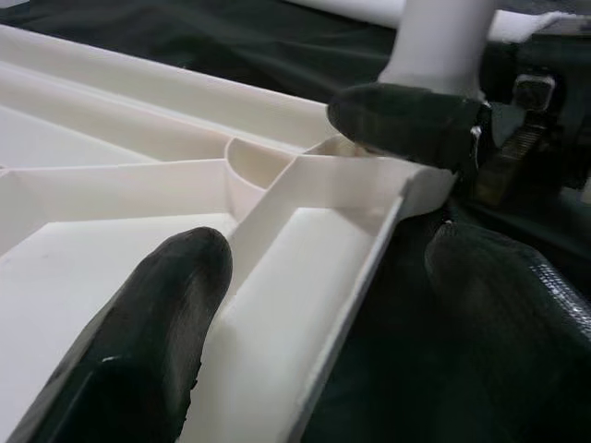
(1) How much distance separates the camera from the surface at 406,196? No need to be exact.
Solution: approx. 6 inches
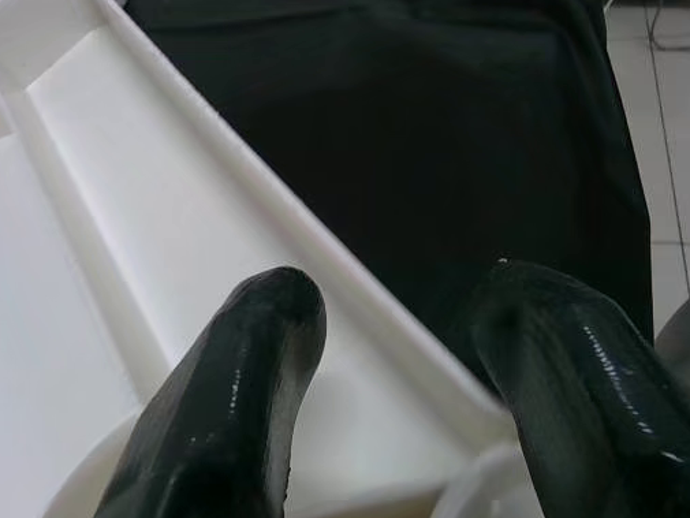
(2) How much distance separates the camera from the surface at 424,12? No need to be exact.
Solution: approx. 8 inches
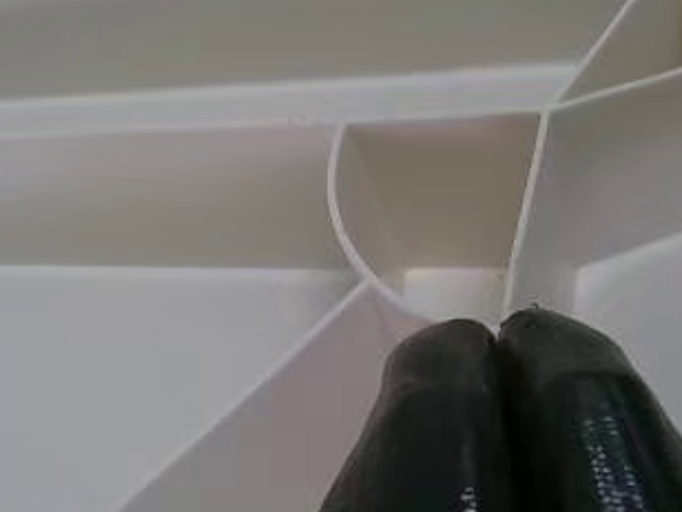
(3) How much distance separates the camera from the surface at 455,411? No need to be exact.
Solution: approx. 3 inches
